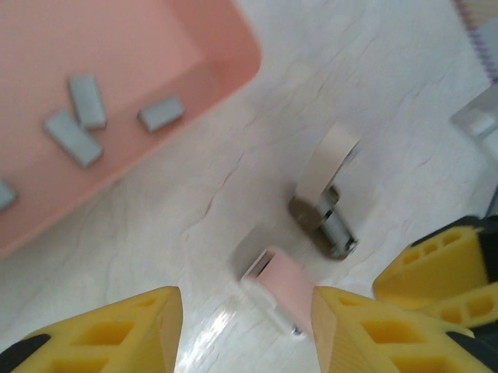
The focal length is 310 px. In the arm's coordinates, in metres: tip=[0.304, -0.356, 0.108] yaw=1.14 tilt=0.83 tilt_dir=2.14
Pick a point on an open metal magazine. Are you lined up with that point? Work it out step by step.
Open metal magazine: at (327, 217)
Where the gripper would land if it went straight down: (165, 281)
Offset right in the image ≈ 0.104 m
Offset up in the image ≈ 0.039 m
Image right, in the arm's axes = (cos(yaw), sin(yaw)) = (cos(1.14), sin(1.14)) = (0.418, 0.909)
Image up, in the arm's axes = (-sin(yaw), cos(yaw)) = (-0.909, 0.418)
Move = offset right * image right + offset up * image up = 0.104 * (0.418, 0.909) + 0.039 * (-0.909, 0.418) = (0.008, 0.111) m
New position = tip + move = (0.304, -0.356) + (0.008, 0.111) = (0.312, -0.245) m
Distance to move = sqrt(0.008^2 + 0.111^2) = 0.111 m
Lined up (within 0.02 m)? 0.111 >= 0.02, so no
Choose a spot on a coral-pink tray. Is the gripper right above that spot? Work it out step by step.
Coral-pink tray: at (222, 74)
Where the gripper would land if it went straight down: (165, 281)
Offset right in the image ≈ 0.026 m
Offset up in the image ≈ 0.128 m
Image right, in the arm's axes = (cos(yaw), sin(yaw)) = (cos(1.14), sin(1.14)) = (0.418, 0.909)
Image up, in the arm's axes = (-sin(yaw), cos(yaw)) = (-0.909, 0.418)
Move = offset right * image right + offset up * image up = 0.026 * (0.418, 0.909) + 0.128 * (-0.909, 0.418) = (-0.105, 0.077) m
New position = tip + move = (0.304, -0.356) + (-0.105, 0.077) = (0.199, -0.279) m
Distance to move = sqrt((-0.105)^2 + 0.077^2) = 0.130 m
Lined up (within 0.02 m)? 0.130 >= 0.02, so no
